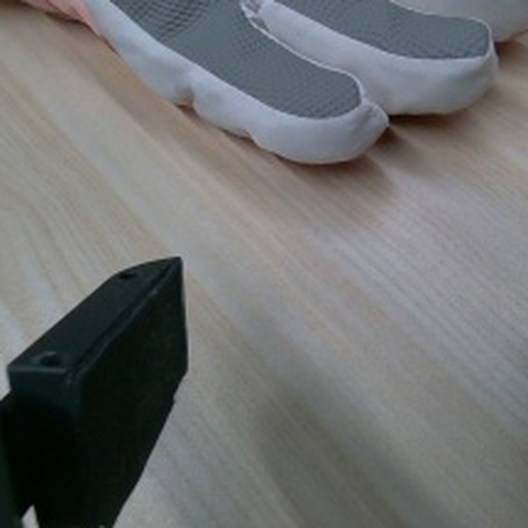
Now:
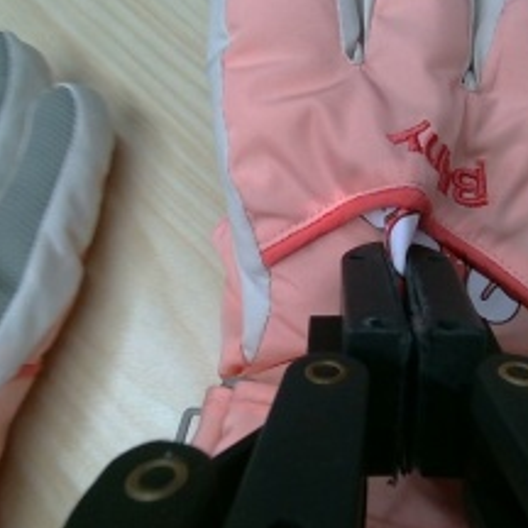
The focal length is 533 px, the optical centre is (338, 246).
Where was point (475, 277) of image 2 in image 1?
out of view
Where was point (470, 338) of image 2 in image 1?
on the gripper
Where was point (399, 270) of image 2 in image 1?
out of view
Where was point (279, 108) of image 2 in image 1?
out of view
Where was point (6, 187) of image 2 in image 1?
out of view
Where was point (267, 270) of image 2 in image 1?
out of view
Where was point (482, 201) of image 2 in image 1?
out of view
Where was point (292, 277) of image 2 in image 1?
out of view
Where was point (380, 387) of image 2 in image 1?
on the gripper
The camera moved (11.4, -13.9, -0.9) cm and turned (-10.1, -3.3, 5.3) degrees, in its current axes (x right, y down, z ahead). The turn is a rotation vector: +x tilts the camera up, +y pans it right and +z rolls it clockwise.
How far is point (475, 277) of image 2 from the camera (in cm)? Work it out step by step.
Match in image 1: out of view, so can't triangulate
Depth ≈ 10.2 cm
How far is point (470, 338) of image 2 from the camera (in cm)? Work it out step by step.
Match in image 1: it moves with the camera, so can't triangulate
Depth ≈ 7.3 cm
